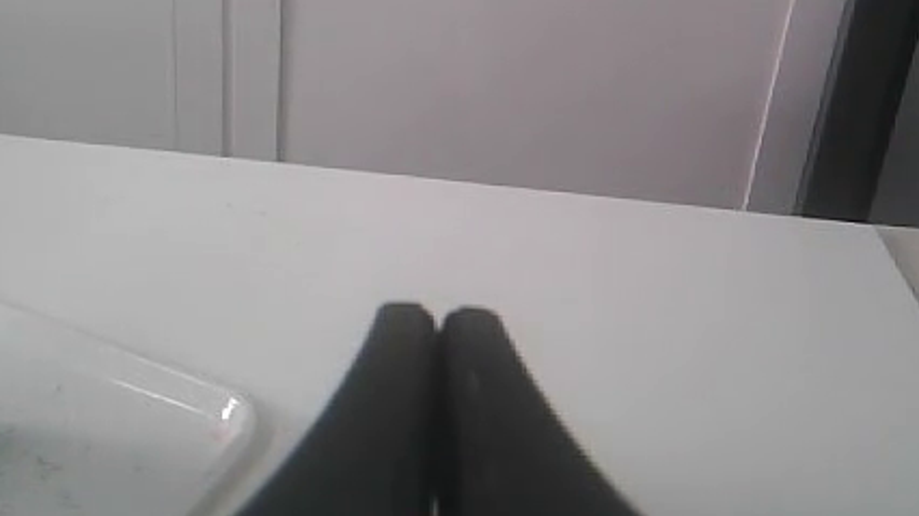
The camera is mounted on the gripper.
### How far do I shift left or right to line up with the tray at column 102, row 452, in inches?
left: 5.9 in

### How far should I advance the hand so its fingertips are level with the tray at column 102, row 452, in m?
0.304 m

